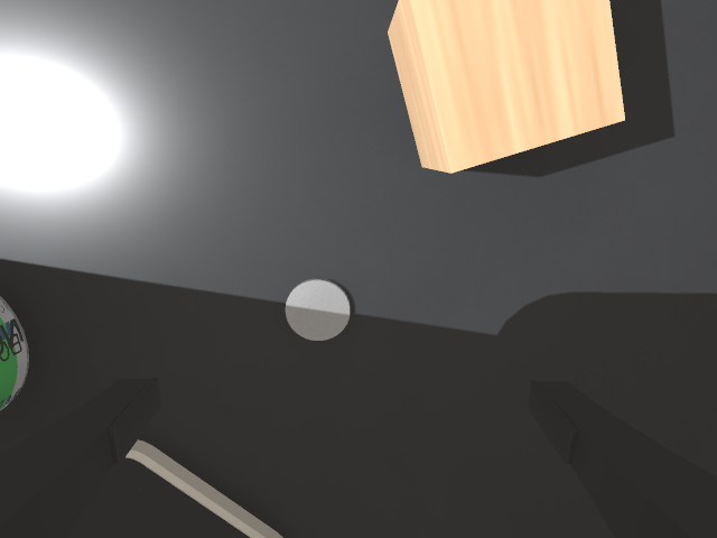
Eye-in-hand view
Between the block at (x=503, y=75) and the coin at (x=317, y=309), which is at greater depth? coin
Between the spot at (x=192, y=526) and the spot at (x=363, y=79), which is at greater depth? spot at (x=192, y=526)
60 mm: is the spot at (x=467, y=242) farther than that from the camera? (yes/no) yes
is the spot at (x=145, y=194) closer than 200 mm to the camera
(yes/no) yes
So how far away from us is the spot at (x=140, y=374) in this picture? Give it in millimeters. 142
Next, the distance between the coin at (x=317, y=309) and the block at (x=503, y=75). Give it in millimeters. 82
